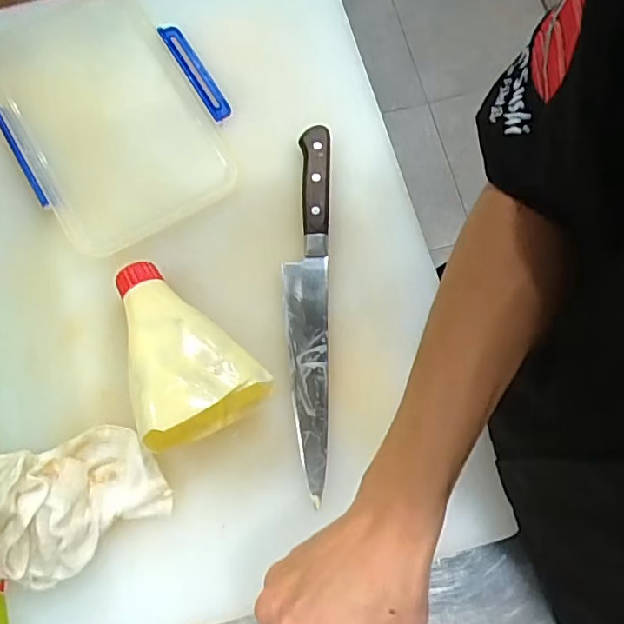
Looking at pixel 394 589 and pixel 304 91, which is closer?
pixel 394 589

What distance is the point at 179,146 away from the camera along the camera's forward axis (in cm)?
50.6

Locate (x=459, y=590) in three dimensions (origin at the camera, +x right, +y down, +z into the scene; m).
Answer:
(0.116, 0.219, 0.443)

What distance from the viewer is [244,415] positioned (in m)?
0.455

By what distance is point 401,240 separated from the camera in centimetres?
50.0

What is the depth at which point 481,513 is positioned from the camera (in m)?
0.427

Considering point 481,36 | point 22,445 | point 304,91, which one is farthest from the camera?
point 481,36

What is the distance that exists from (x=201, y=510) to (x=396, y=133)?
3.911 feet

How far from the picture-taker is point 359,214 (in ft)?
1.633

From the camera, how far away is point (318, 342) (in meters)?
0.466

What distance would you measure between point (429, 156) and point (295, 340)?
42.07 inches

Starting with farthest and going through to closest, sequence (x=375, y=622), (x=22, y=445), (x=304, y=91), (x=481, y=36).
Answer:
1. (x=481, y=36)
2. (x=304, y=91)
3. (x=22, y=445)
4. (x=375, y=622)

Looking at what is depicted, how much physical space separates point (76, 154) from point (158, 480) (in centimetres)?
29.4

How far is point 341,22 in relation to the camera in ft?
1.769

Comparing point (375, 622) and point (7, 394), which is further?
point (7, 394)

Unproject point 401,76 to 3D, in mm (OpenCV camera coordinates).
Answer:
(229, -599, 1433)

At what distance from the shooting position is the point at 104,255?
0.481 m

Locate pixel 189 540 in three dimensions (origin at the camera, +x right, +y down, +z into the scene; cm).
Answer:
(-9.5, 17.6, 43.5)

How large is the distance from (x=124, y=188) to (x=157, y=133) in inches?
2.41

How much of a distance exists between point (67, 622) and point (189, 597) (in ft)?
0.294

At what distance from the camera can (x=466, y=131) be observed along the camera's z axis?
1.387 metres

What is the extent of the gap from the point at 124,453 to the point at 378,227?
11.17 inches

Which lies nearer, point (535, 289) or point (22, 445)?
point (535, 289)
